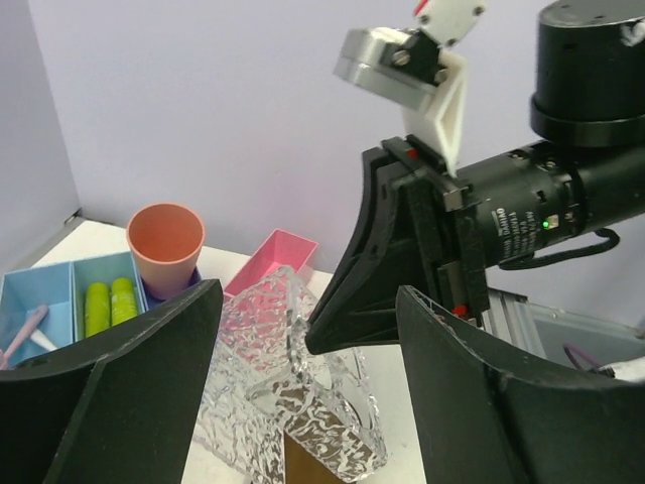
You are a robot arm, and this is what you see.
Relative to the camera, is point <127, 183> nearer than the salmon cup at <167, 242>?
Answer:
Nope.
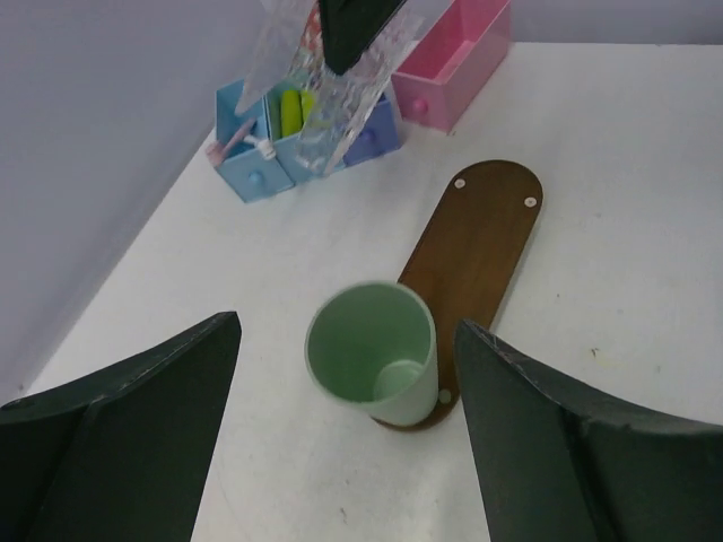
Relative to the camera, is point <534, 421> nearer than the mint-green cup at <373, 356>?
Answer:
Yep.
